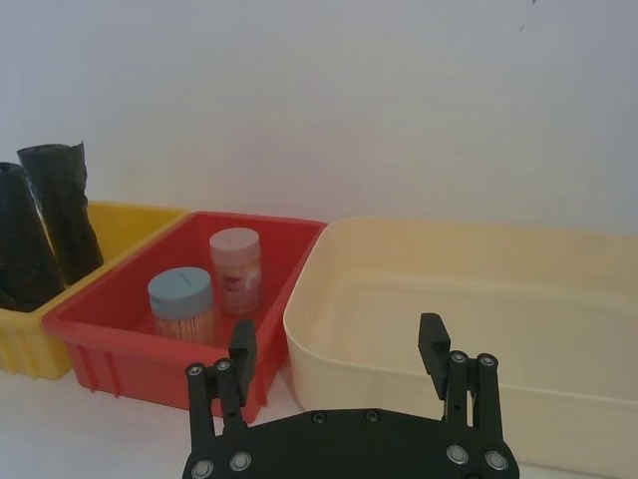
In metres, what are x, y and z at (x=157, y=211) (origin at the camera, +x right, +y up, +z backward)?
(-0.218, 0.038, -0.519)

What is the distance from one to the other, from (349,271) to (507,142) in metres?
0.236

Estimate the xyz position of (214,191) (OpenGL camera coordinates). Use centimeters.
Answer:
(-15.4, 7.0, -56.8)

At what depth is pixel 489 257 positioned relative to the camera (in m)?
0.460

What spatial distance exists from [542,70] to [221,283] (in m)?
0.401

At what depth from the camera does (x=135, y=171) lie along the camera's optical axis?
583mm

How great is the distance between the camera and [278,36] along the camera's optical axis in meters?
0.457

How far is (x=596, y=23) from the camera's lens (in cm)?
37.2

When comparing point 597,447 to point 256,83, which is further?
point 256,83

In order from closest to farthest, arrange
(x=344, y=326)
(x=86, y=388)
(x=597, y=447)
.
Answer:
(x=597, y=447), (x=86, y=388), (x=344, y=326)

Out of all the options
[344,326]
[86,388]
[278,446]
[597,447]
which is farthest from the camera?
[344,326]

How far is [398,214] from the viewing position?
1.706ft

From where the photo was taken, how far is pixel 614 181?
0.432 meters

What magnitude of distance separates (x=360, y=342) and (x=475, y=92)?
29.9cm

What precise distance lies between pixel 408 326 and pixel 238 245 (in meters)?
0.192

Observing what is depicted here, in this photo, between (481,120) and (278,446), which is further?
(481,120)

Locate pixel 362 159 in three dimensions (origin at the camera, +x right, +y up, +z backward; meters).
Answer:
(0.053, 0.103, -0.500)

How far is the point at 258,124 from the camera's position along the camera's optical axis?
512mm

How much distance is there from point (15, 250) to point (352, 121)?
1.234 feet

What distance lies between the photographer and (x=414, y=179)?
19.53 inches

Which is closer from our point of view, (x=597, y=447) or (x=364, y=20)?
(x=597, y=447)

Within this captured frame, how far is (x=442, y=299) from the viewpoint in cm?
44.3

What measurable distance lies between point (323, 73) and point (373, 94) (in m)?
0.064
